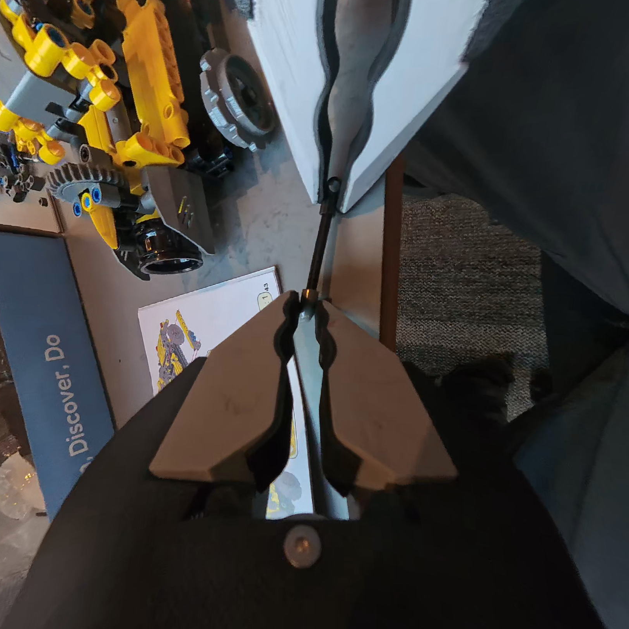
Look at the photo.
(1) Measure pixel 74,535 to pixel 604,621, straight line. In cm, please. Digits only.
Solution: 30.9
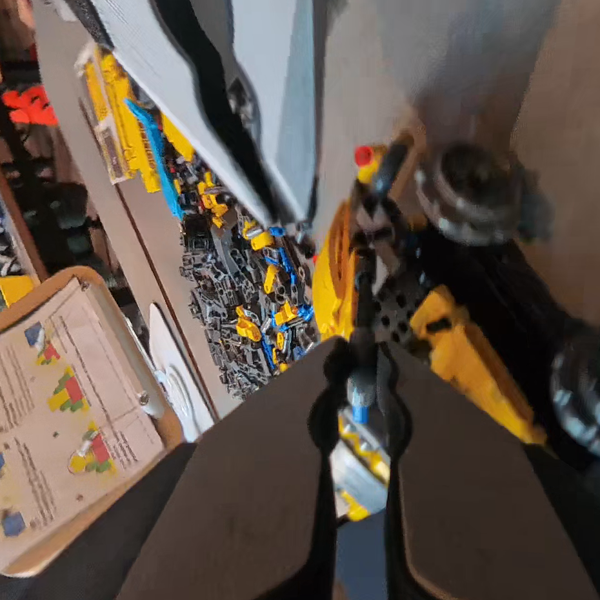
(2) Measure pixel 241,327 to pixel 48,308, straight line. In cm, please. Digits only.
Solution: 37.1
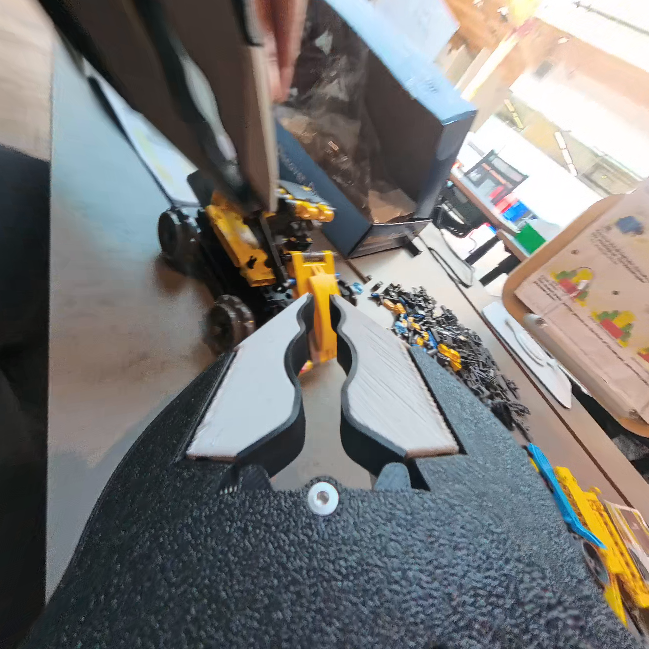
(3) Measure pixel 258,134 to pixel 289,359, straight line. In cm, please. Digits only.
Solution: 10.2
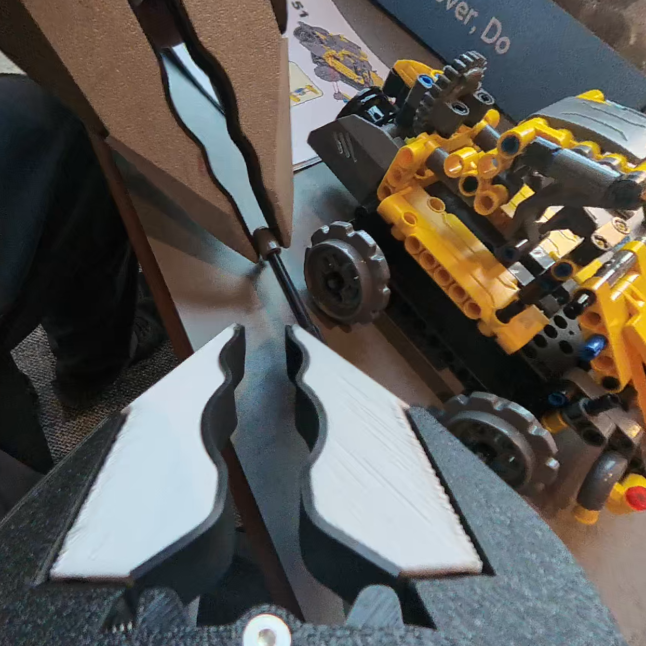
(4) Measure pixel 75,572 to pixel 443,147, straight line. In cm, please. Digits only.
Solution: 17.4
